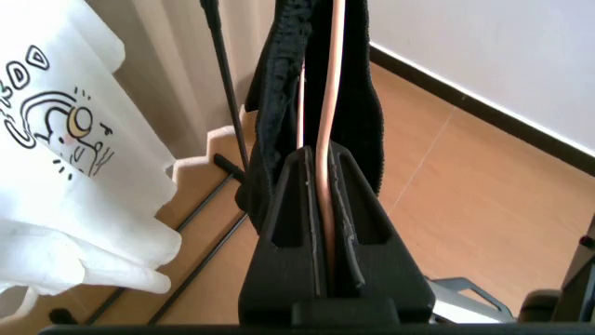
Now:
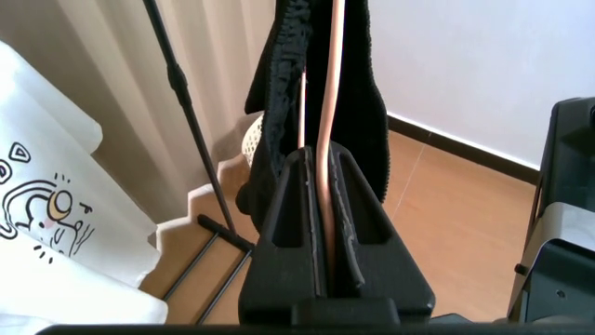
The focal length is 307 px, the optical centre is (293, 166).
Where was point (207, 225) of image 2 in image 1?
[223, 166]
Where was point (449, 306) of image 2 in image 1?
[457, 273]
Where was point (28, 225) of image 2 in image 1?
[47, 138]
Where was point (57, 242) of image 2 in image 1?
[76, 160]
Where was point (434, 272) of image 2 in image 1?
[447, 238]
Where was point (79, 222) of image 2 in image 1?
[99, 143]
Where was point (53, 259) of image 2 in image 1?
[72, 175]
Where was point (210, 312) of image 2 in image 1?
[221, 247]
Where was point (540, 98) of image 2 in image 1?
out of view
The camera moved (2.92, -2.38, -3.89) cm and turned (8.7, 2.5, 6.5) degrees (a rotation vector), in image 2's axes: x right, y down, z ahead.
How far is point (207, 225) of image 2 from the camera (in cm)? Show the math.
In image 1: (223, 166)
Lens distortion: small
Without the rotation = (223, 166) rotated by (-8.7, -2.5, -6.5) degrees = (211, 222)
Disparity in x = 211 - 207 = 4 px, too small to triangulate
Depth: about 128.9 cm
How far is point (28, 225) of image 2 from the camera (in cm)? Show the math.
In image 1: (47, 138)
Lens distortion: small
Without the rotation = (47, 138) rotated by (-8.7, -2.5, -6.5) degrees = (24, 214)
Disparity in y = 214 - 225 = -11 px
Pixels from centre = 214 - 166 = 48 px
Depth = (focal length * move down - pixels from centre * move ahead) / disparity = (307 * (-2.38) - 48 * (-3.89)) / (-11) = (-730.66 - (-186.72)) / (-11) = -543.94 / (-11) = 49.4 cm
